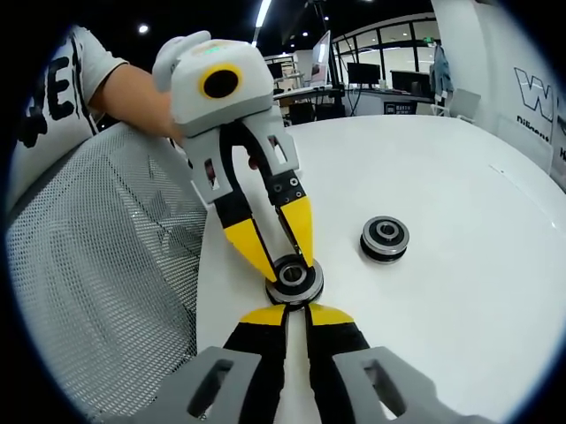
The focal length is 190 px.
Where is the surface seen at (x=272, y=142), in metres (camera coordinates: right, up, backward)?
(-0.014, 0.055, -0.131)

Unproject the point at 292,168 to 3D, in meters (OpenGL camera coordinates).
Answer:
(0.001, 0.035, -0.131)

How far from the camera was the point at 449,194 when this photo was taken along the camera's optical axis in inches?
7.26

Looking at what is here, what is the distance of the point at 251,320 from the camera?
0.080 metres

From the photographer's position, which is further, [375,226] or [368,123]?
[368,123]

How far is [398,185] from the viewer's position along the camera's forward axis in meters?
0.219

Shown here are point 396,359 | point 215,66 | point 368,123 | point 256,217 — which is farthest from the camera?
point 368,123

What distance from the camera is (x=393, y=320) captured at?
101mm

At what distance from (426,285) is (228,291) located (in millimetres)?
163

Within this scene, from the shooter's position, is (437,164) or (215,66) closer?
(215,66)

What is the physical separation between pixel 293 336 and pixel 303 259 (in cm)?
5.6

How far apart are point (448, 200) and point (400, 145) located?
0.645 feet

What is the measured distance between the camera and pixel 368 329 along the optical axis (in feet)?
0.332

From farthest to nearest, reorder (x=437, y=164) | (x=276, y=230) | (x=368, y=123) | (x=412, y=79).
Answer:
(x=412, y=79) > (x=368, y=123) > (x=437, y=164) > (x=276, y=230)

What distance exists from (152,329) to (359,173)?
315mm

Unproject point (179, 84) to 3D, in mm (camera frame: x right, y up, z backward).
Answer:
(-61, 73, -69)

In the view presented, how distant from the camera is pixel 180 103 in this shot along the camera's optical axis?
7.7 centimetres

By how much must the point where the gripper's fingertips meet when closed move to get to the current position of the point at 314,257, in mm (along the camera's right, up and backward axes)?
(16, 27, -33)

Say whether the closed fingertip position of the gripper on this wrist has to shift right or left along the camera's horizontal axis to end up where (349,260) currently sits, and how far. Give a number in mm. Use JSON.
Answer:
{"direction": "right", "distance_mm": 45}

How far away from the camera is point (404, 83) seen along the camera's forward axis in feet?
6.355

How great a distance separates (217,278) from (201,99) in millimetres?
145

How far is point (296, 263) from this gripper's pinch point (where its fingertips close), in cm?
2.9

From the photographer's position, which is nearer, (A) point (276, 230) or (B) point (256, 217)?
(A) point (276, 230)

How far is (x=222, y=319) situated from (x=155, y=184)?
0.186m

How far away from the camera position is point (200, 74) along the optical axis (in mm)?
69

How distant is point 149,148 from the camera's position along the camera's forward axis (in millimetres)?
196

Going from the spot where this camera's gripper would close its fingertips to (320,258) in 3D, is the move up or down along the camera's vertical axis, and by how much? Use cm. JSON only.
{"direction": "up", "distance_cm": 2.6}
